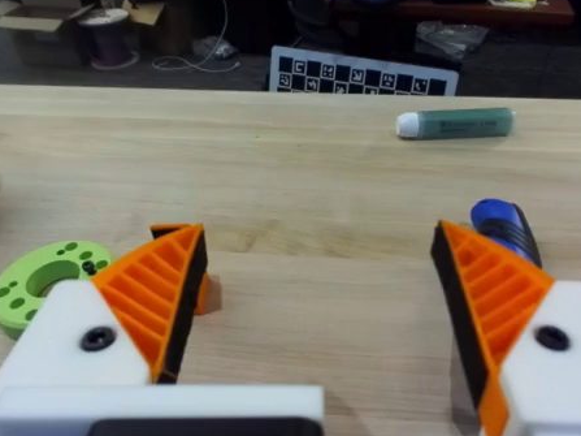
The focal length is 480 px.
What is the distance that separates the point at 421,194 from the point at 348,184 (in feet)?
0.240

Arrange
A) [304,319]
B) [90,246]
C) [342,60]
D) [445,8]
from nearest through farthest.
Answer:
[304,319], [90,246], [445,8], [342,60]

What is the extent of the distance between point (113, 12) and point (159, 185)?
305.3cm

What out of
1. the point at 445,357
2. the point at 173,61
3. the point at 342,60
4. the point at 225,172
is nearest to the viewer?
the point at 445,357

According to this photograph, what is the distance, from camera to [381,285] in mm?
377

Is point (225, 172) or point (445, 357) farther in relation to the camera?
point (225, 172)

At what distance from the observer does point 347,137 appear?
1.809 feet

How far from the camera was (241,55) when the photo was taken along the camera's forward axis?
320.8 cm

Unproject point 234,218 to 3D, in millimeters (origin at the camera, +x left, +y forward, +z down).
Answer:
(52, 449, 0)

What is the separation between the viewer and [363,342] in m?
0.337

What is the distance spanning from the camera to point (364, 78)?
1.512 meters

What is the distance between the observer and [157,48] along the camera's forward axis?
10.559 ft

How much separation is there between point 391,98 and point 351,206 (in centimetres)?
23.7

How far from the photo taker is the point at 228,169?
510 mm

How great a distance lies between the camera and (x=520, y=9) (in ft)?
3.992

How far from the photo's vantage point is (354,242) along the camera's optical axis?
16.34 inches

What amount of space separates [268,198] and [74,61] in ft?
10.339

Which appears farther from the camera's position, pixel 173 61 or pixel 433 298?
pixel 173 61

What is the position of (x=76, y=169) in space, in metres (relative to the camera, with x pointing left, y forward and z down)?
(0.230, 0.522, -0.052)

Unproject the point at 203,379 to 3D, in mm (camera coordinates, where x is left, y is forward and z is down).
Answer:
(58, 322, 107)

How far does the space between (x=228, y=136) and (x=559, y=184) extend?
0.364 m

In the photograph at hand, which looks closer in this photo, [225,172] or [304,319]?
[304,319]

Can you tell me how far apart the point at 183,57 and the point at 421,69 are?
217.5cm
